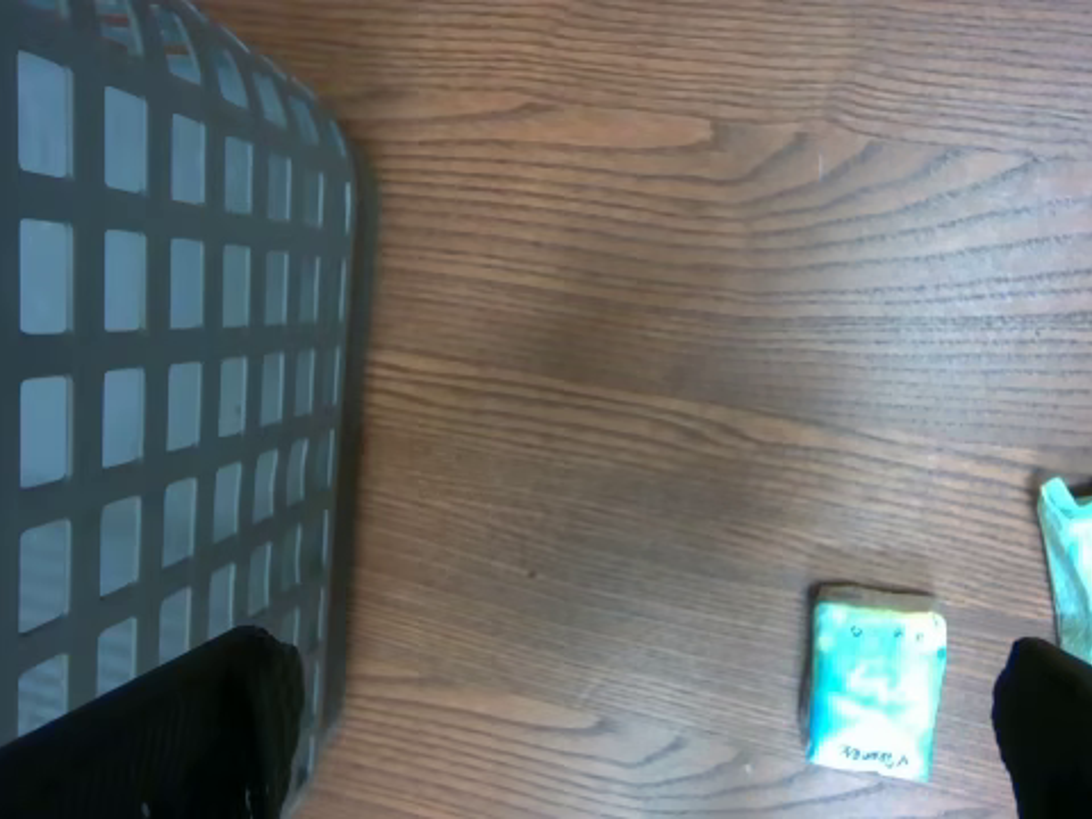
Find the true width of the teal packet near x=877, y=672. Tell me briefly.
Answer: About 5.2 cm, judging by the image.
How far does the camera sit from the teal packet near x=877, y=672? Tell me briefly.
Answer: Roughly 30.6 cm from the viewpoint.
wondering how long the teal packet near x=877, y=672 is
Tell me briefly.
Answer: Around 7.6 cm, longest side.
